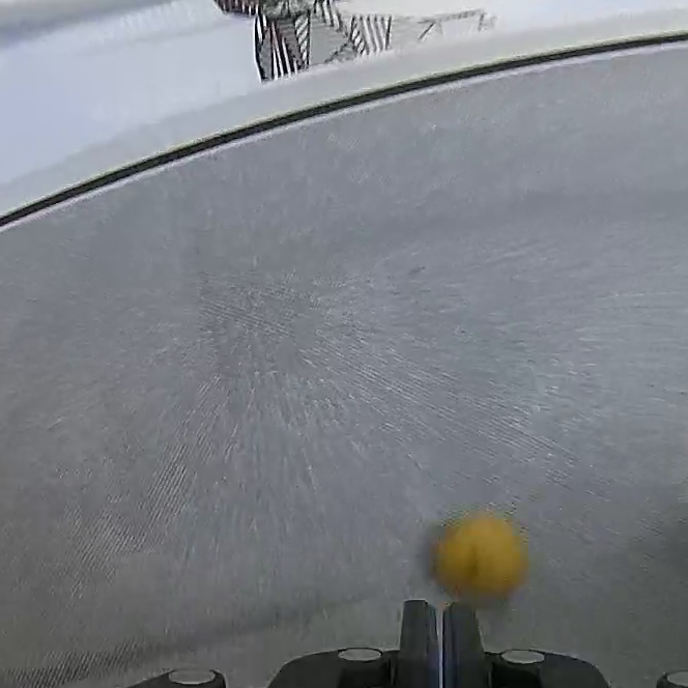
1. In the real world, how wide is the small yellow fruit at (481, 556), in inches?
It's about 1.1 inches across.
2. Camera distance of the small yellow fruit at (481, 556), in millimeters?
It's about 225 millimeters away.
